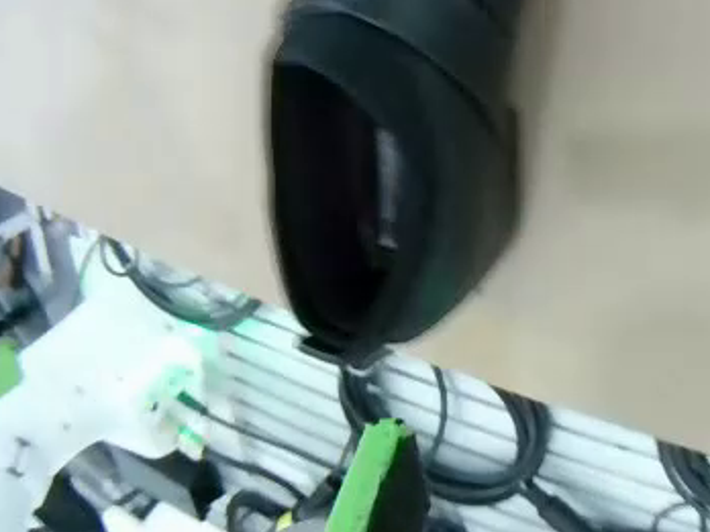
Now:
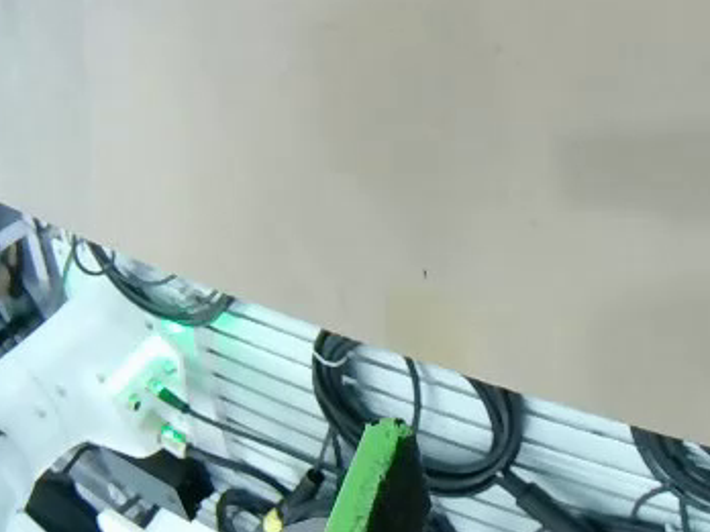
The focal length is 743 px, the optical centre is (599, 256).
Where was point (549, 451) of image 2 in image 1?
[573, 464]
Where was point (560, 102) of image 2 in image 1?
[627, 134]
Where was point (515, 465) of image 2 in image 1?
[538, 477]
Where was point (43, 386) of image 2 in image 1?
[62, 387]
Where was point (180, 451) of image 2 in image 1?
[196, 453]
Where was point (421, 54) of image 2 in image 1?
hidden
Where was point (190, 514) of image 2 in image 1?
[201, 515]
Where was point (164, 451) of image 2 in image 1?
[178, 452]
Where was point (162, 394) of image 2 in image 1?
[180, 396]
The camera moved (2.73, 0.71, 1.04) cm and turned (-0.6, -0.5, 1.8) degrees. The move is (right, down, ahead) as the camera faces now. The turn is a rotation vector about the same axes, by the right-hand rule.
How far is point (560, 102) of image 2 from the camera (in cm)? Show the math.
Match in image 1: (627, 134)
Lens distortion: small
With the camera's turn undone = (627, 134) rotated by (0.6, 0.5, -1.8) degrees = (630, 125)
Disparity in x = 630 − 560 = 70 px
Pixels from centre = 630 − 599 = 31 px
Depth = (focal length × move right − pixels from centre × move ahead) ÷ disparity = (743 × 2.73 − 31 × 1.04) ÷ 70 = (2028.39 − 32.24) ÷ 70 = 1996.15 ÷ 70 = 28.5 cm
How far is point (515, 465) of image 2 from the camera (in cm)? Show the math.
Match in image 1: (538, 477)
Lens distortion: too large to triangulate
Depth ≈ 58.6 cm
